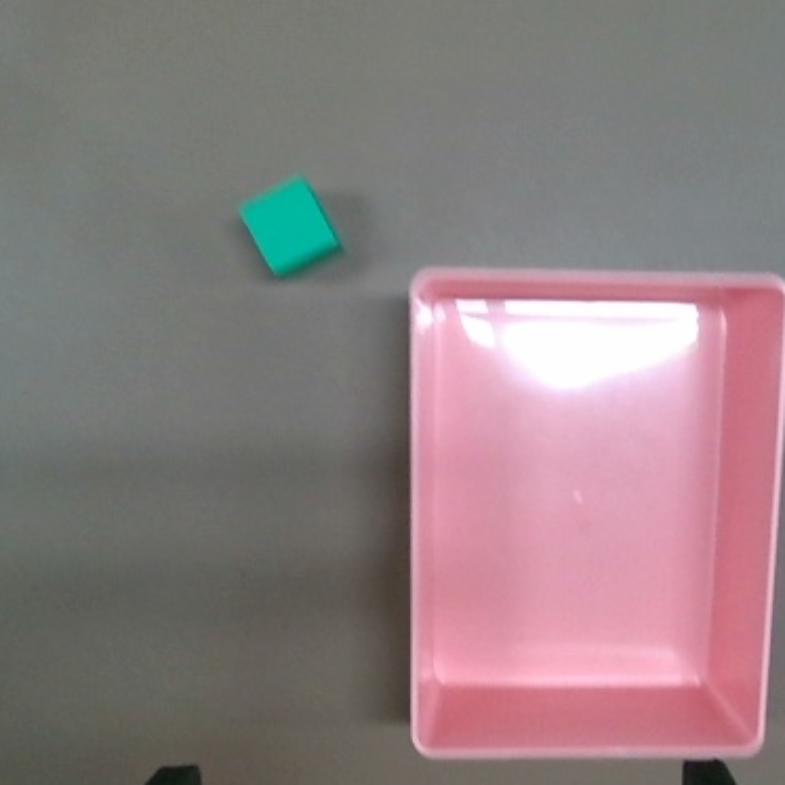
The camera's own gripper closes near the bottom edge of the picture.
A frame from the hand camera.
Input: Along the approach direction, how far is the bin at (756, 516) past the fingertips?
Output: 0.398 m
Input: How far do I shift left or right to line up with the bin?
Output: right: 0.194 m
